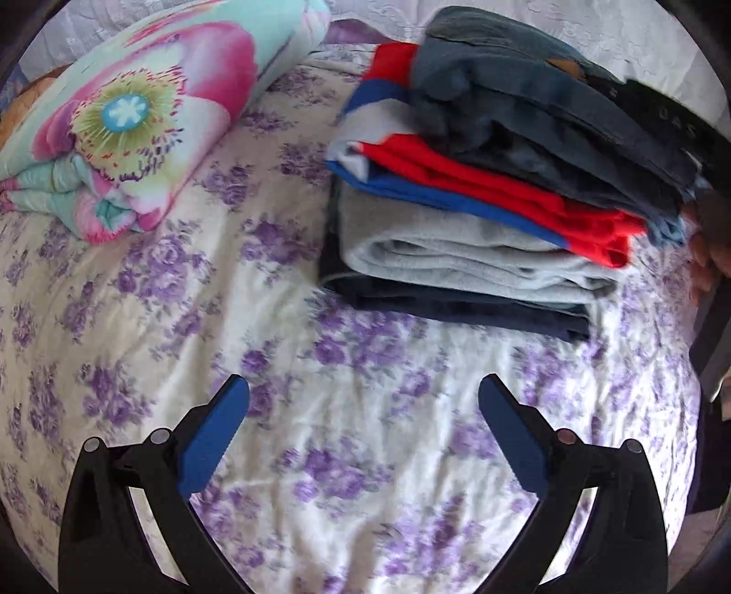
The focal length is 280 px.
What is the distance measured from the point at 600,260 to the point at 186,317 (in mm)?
264

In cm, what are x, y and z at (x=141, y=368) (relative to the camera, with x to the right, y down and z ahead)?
(-14.2, 4.4, 13.4)

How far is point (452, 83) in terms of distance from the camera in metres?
0.08

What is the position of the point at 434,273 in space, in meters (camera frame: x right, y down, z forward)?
(0.043, -0.015, 0.164)

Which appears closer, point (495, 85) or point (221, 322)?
point (495, 85)

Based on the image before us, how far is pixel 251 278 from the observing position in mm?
180

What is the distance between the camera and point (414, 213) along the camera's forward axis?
12.6cm

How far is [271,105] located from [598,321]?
44.8cm

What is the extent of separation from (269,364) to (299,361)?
1.9 centimetres

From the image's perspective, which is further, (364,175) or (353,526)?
(353,526)

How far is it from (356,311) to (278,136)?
0.20 m

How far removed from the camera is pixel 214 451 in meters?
0.08

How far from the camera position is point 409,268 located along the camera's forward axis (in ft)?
0.52

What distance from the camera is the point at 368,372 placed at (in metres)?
0.18

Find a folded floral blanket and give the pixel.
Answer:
[136, 114]

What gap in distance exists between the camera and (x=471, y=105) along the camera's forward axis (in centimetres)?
8.4

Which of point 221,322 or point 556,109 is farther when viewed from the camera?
point 221,322

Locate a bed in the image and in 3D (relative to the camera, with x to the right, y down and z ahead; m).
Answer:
[151, 329], at (-0.139, 0.020, 0.145)

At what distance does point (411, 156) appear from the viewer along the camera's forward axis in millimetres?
102
